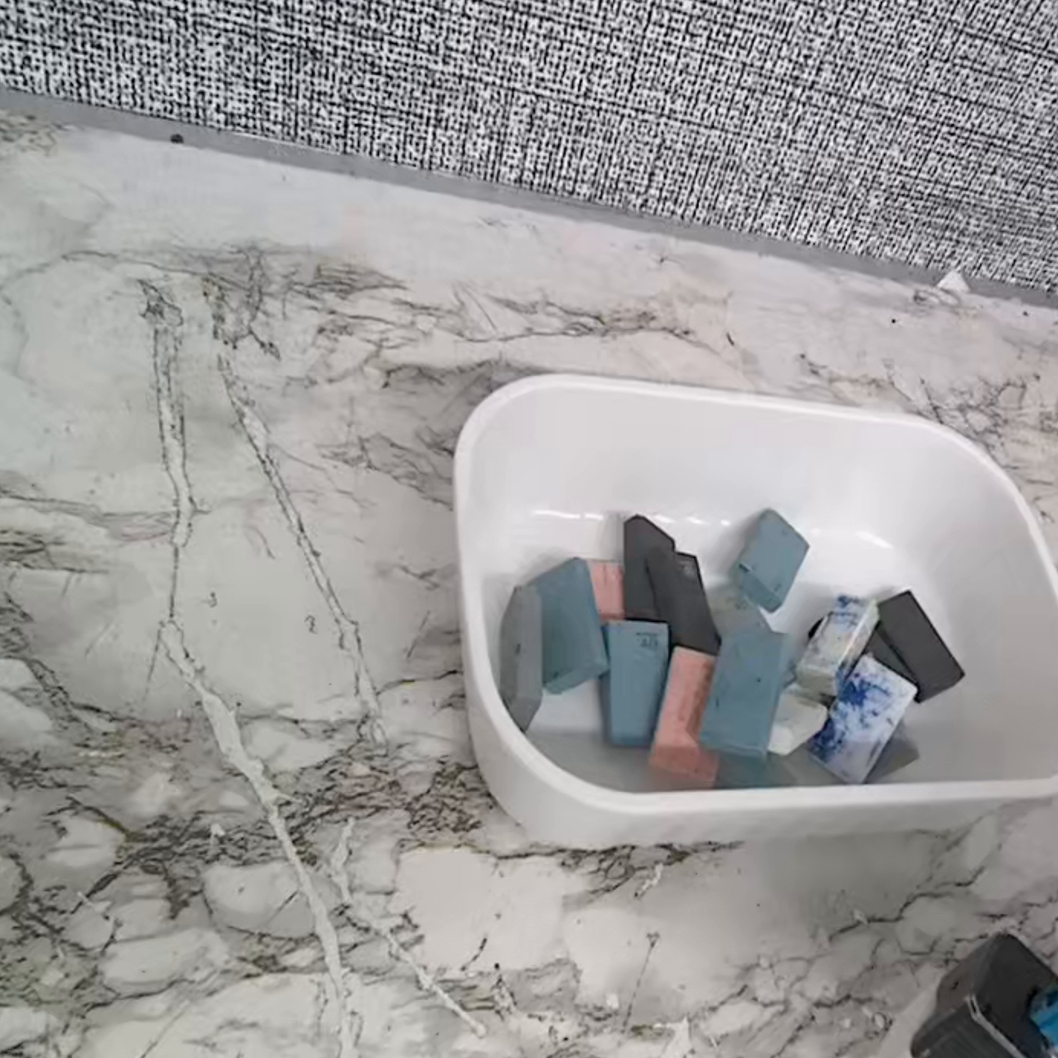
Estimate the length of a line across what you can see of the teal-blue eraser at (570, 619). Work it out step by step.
Real size: about 4.5 cm
Edge pixels: (566, 560), (576, 683)
Size in the image = sqrt((576 - 566)^2 + (683 - 560)^2) = 123 px
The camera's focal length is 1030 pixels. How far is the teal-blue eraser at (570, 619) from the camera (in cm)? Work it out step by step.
Depth = focal length * real size / size in the image = 1030 * 4.5 / 123 = 37.7 cm
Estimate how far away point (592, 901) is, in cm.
35.1
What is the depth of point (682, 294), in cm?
51.5
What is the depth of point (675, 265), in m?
0.523
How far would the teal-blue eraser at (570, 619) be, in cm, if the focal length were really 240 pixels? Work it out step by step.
Depth = focal length * real size / size in the image = 240 * 4.5 / 123 = 8.8 cm
